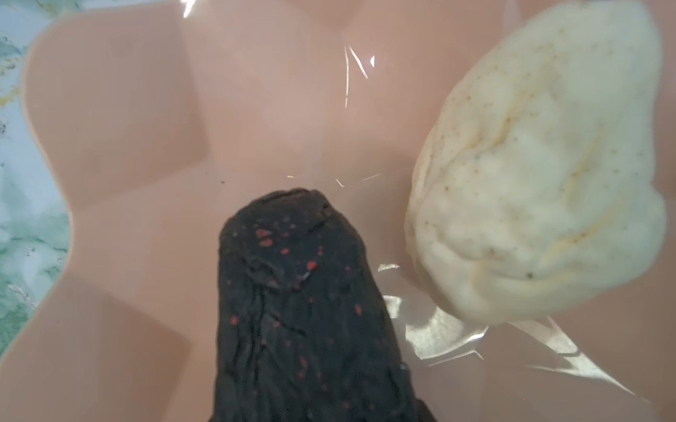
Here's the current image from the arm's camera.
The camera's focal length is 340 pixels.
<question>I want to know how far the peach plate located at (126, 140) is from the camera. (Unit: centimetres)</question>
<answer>About 10.5 centimetres.</answer>
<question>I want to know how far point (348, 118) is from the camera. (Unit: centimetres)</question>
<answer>About 13.3 centimetres.</answer>
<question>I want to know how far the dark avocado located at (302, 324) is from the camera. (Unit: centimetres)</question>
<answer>About 7.0 centimetres.</answer>
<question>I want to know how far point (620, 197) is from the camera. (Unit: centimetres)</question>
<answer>About 7.1 centimetres.</answer>
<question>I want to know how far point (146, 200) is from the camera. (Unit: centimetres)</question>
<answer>About 11.1 centimetres.</answer>
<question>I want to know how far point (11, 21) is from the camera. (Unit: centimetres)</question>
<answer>About 16.2 centimetres.</answer>
